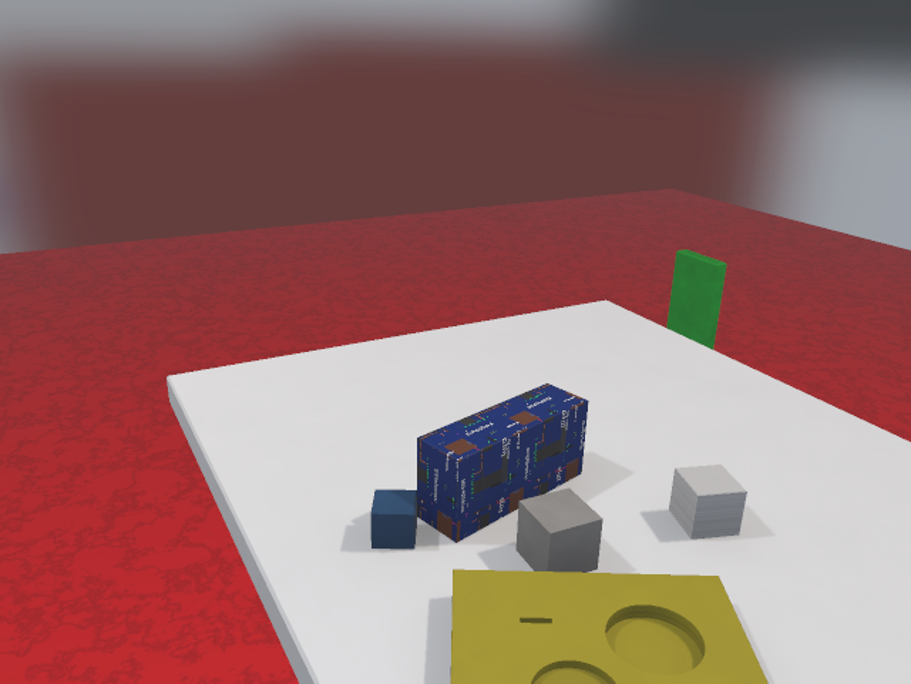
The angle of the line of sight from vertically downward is 68 deg.
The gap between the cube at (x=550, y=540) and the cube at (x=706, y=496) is 7.7 centimetres.
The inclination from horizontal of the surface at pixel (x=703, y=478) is 0 deg.
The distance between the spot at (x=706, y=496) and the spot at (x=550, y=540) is 12.1 centimetres.
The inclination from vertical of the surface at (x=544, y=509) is 90 deg.
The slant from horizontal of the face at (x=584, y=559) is 90 deg.
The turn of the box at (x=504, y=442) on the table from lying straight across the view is 43 deg.
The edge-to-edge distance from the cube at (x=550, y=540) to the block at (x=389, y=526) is 6.7 centimetres.
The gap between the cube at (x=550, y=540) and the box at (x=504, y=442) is 3.1 centimetres.
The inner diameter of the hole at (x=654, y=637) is 5.2 centimetres.
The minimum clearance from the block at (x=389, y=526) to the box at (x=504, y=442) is 0.5 centimetres.
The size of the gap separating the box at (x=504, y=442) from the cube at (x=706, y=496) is 7.3 centimetres.
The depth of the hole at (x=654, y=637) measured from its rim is 0.9 centimetres.
